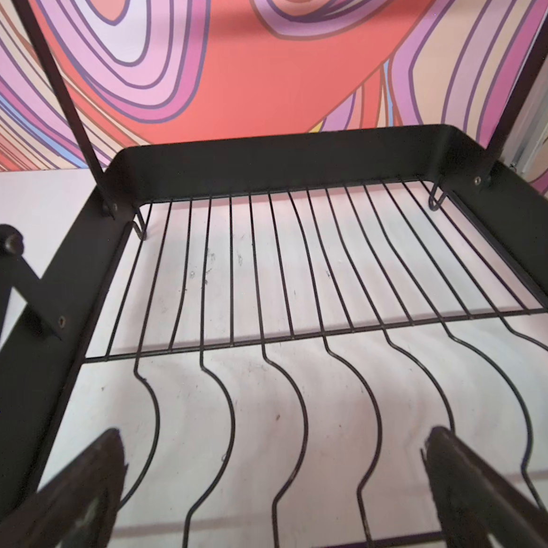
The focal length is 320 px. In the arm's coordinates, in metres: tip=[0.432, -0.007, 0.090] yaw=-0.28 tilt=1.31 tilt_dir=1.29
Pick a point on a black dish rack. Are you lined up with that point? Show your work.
Black dish rack: pixel (277, 153)
Spot straight below the gripper: (286, 508)
Gap right in the picture: about -0.004 m
Gap up in the picture: about 0.219 m
Picture right, in the arm's axes = (cos(yaw), sin(yaw)) = (cos(-0.28), sin(-0.28)) = (0.961, -0.276)
Picture up, in the arm's axes = (-sin(yaw), cos(yaw)) = (0.276, 0.961)
Move = gap right * picture right + gap up * picture up = -0.004 * (0.961, -0.276) + 0.219 * (0.276, 0.961) = (0.057, 0.212) m
Target = tip + move = (0.432, -0.007) + (0.057, 0.212) = (0.489, 0.205) m
Distance to move = sqrt(0.057^2 + 0.212^2) = 0.220 m
Lined up (within 0.02 m)? 0.220 >= 0.02, so no
